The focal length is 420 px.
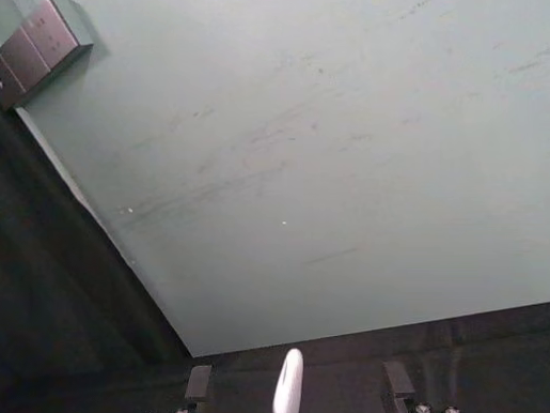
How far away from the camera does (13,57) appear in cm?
77.5

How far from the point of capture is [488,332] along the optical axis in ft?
1.173

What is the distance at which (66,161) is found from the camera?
2.962 feet

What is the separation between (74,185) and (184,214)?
0.892 ft

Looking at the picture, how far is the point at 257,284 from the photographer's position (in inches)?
34.18

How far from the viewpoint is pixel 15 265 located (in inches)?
33.48

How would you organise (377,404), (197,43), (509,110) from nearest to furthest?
(377,404)
(509,110)
(197,43)

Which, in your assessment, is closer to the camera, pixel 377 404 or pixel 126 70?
pixel 377 404

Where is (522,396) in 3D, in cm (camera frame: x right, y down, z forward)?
(17.6, 13.5, 29.3)

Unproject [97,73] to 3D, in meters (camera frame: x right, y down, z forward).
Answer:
(-0.327, -0.245, 0.777)

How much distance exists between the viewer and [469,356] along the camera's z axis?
34.4 cm

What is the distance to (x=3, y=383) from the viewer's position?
823 millimetres

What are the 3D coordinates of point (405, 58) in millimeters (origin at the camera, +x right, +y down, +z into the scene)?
(183, -208, 599)

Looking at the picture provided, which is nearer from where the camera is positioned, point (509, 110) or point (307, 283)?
point (509, 110)

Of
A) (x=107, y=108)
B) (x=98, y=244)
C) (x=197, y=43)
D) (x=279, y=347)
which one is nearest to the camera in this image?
(x=279, y=347)

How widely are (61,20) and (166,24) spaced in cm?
18.1

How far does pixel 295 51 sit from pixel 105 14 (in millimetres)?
342

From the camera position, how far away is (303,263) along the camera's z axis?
808 millimetres

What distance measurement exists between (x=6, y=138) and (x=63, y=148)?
0.345ft

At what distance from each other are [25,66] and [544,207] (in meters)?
0.912

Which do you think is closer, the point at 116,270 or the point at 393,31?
the point at 393,31

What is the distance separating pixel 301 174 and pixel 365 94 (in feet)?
0.562

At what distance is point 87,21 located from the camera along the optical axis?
0.736 metres
